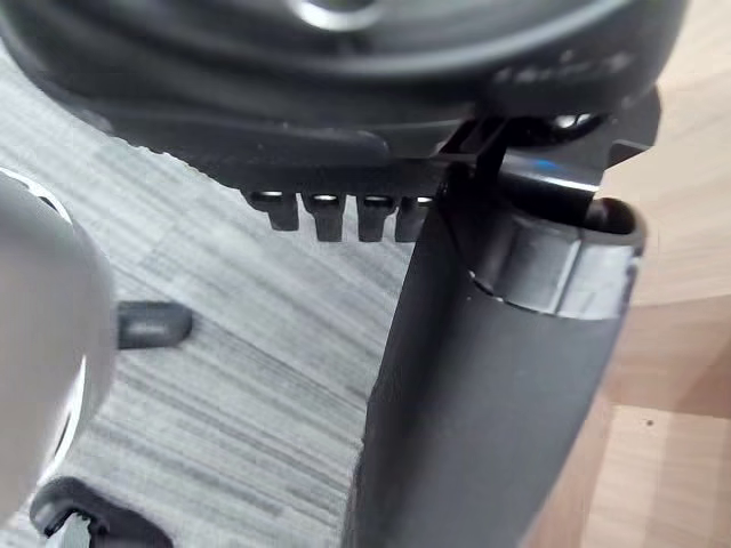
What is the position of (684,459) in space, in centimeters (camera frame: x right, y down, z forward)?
(39.1, 21.4, 43.0)

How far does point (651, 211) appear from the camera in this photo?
39.2 centimetres

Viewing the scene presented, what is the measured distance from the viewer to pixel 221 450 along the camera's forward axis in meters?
0.539

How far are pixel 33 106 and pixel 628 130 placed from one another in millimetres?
767

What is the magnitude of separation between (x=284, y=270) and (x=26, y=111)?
17.47 inches

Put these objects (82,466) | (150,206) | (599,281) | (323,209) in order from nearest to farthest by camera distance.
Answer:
(599,281)
(323,209)
(82,466)
(150,206)

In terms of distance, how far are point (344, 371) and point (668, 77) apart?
0.576 metres

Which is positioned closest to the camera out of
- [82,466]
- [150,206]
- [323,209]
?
[323,209]

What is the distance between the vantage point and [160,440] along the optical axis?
51.1 centimetres

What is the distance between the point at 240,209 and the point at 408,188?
58.9 cm

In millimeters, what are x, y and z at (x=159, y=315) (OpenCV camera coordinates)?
(-326, 36, 512)

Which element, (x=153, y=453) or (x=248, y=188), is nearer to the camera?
(x=248, y=188)

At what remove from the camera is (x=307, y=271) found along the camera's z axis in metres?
0.634

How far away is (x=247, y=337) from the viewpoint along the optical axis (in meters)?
0.577

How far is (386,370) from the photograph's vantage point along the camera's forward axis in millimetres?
62

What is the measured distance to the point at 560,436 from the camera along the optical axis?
0.045 meters

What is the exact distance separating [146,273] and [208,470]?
32.0 cm

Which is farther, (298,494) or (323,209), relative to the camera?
(298,494)

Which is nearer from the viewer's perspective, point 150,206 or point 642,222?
point 642,222

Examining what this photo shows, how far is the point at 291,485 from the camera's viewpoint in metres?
0.570

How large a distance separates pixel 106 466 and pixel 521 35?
25.98 inches

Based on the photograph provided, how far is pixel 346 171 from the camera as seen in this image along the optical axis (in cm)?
7.8

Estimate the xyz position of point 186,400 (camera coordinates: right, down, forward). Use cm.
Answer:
(-29.7, 16.9, 53.1)
